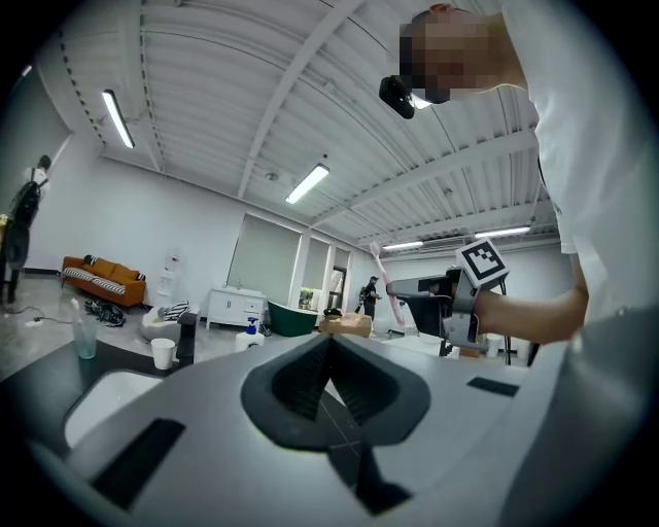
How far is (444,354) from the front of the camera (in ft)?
3.780

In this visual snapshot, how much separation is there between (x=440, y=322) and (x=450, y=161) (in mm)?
2261

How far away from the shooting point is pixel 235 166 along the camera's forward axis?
2.252 m

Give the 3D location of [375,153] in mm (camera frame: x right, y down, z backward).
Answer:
(621, -1421, -1789)

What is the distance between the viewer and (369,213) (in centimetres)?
333.9

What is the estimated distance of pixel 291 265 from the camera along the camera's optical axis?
3982 millimetres

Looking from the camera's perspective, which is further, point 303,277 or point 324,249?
point 324,249

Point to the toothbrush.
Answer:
(387, 285)

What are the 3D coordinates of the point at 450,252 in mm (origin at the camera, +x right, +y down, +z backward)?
(3264, -204, -3544)

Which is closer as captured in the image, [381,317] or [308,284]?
[308,284]

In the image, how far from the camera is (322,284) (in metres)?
4.557

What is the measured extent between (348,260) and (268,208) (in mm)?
2913

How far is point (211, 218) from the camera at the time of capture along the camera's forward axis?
2.826m

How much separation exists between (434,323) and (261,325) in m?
3.365

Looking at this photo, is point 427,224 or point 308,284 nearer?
point 427,224

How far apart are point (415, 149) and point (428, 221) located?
6.682ft

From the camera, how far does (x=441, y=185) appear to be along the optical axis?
202.2 centimetres

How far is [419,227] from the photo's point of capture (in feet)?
11.060
